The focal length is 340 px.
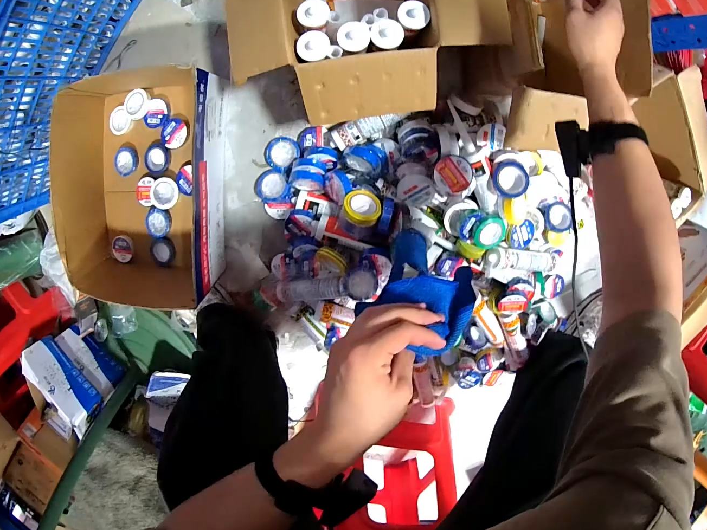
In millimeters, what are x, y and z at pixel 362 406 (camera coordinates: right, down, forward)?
(5, 107, 237)

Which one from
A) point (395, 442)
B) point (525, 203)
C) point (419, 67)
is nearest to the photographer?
point (419, 67)

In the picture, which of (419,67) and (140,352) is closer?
(419,67)

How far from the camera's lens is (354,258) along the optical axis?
644 millimetres

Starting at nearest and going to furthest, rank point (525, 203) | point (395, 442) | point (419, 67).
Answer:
point (419, 67)
point (525, 203)
point (395, 442)

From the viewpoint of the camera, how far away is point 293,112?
2.046ft

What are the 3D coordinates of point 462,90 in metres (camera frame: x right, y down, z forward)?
(0.214, -0.353, 0.581)

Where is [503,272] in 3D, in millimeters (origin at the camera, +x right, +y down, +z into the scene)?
(306, 16, 634)

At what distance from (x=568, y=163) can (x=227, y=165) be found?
2.078 ft

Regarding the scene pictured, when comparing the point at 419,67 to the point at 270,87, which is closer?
the point at 419,67

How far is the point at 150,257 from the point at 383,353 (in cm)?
71.5

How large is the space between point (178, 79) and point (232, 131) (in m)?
0.201

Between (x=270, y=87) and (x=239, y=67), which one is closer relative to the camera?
(x=239, y=67)

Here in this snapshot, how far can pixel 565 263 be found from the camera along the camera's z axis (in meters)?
0.743

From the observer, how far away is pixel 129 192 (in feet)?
2.167

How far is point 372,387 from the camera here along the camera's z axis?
0.781 ft

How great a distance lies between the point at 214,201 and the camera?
2.077ft

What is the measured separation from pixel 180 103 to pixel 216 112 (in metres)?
0.145

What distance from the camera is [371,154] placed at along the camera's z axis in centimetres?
58.7

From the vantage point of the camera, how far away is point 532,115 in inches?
16.11

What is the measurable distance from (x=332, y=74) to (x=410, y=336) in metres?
0.353

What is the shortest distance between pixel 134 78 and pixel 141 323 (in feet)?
2.024

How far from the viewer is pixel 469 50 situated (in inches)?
19.92
